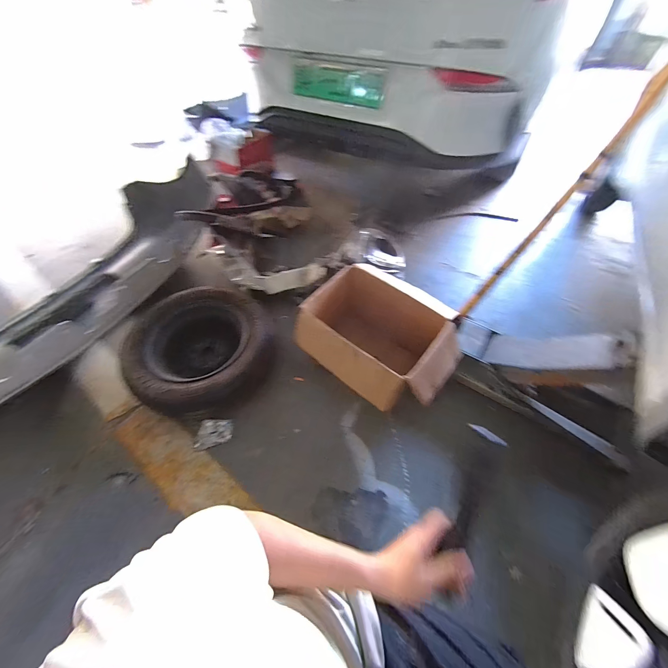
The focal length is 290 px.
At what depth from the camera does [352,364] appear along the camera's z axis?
0.855m

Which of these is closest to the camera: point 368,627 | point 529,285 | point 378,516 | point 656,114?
point 368,627

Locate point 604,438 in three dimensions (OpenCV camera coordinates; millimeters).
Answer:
(793, 307, 845)

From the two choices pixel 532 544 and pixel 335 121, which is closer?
pixel 532 544

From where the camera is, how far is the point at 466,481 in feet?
3.063

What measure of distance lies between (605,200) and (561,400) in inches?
49.80

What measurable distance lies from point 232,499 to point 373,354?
26.08 inches

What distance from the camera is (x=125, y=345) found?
1.042 m

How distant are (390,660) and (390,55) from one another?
81.56 inches

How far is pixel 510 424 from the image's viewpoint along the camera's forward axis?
99.3 centimetres

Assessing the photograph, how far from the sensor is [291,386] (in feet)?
3.380

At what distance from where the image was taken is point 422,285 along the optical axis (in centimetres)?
145.8

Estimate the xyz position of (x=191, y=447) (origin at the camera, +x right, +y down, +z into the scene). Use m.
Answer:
(-0.466, 0.370, 0.940)

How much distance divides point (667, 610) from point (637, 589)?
0.050 metres

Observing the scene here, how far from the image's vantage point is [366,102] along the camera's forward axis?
1.413 meters

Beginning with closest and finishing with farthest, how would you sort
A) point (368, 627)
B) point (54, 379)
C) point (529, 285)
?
1. point (368, 627)
2. point (54, 379)
3. point (529, 285)

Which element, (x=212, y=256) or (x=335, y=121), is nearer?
(x=212, y=256)

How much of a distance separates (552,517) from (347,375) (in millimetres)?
754

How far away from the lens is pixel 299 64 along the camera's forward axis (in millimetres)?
1345

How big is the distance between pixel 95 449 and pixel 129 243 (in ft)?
3.342

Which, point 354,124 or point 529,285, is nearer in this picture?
point 529,285

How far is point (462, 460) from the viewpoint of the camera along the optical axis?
98.6cm

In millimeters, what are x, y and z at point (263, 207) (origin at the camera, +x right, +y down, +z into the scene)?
(-359, -646, 1468)
